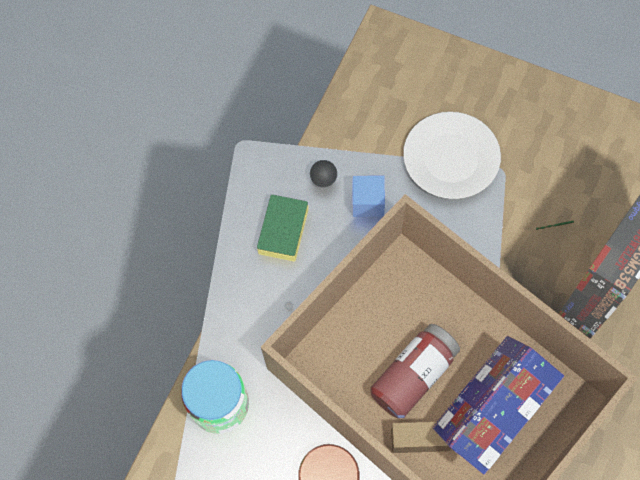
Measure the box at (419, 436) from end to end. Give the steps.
True size ≈ 6.4 cm
Endpoints: (392, 438), (439, 436)
Size in the image = sqrt((439 - 392)^2 + (438 - 436)^2) = 47 px
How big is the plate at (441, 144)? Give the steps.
True size ≈ 14.8 cm
Endpoints: (419, 122), (484, 187)
Size in the image = sqrt((484 - 419)^2 + (187 - 122)^2) = 92 px
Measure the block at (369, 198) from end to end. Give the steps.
True size ≈ 6.2 cm
Endpoints: (369, 176), (369, 216)
Size in the image = 216 - 176 = 40 px
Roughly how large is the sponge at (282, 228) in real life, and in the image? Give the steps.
True size ≈ 9.5 cm
Endpoints: (275, 257), (290, 198)
Size in the image = sqrt((290 - 275)^2 + (257 - 198)^2) = 61 px
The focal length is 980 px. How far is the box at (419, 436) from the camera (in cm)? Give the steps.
Distance from the camera = focal length * true size / size in the image = 980 * 6.4 / 47 = 133.4 cm
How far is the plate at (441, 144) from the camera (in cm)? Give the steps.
Distance from the camera = focal length * true size / size in the image = 980 * 14.8 / 92 = 157.7 cm
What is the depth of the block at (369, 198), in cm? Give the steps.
Distance from the camera = focal length * true size / size in the image = 980 * 6.2 / 40 = 151.9 cm
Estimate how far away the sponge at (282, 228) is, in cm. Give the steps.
Distance from the camera = focal length * true size / size in the image = 980 * 9.5 / 61 = 152.6 cm
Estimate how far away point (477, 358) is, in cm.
142.4
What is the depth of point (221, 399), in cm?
131.2
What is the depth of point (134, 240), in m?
2.432
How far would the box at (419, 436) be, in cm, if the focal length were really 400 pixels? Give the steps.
Distance from the camera = focal length * true size / size in the image = 400 * 6.4 / 47 = 54.5 cm
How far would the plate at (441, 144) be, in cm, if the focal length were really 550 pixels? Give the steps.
Distance from the camera = focal length * true size / size in the image = 550 * 14.8 / 92 = 88.5 cm
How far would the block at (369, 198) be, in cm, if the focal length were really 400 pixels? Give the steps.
Distance from the camera = focal length * true size / size in the image = 400 * 6.2 / 40 = 62.0 cm
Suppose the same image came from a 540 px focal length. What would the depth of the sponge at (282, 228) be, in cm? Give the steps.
Distance from the camera = focal length * true size / size in the image = 540 * 9.5 / 61 = 84.1 cm
